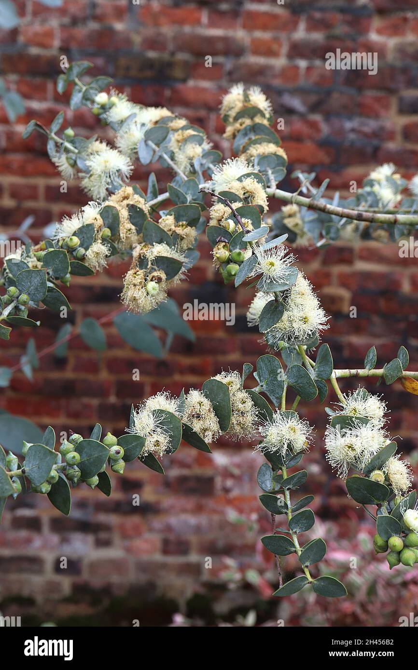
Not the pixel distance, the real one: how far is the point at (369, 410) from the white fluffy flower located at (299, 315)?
11.6 centimeters

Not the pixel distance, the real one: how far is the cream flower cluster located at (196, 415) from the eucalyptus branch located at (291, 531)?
14.8 centimeters

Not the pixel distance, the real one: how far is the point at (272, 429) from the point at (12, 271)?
31.2 centimeters

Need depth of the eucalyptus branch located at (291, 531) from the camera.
83.0 centimeters

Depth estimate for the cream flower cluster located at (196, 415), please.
84.0 centimeters

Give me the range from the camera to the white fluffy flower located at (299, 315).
82.7 centimeters

